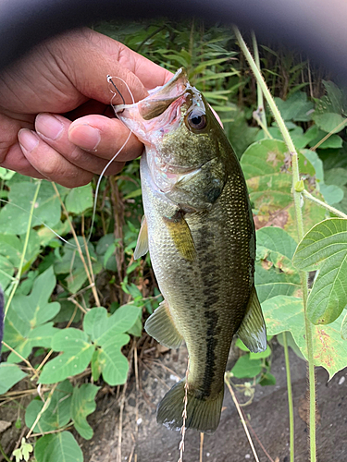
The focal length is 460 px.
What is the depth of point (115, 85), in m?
0.288
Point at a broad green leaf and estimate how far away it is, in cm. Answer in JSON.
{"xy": [276, 186], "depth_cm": 41.6}
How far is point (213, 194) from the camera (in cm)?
29.1
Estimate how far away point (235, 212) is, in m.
0.292
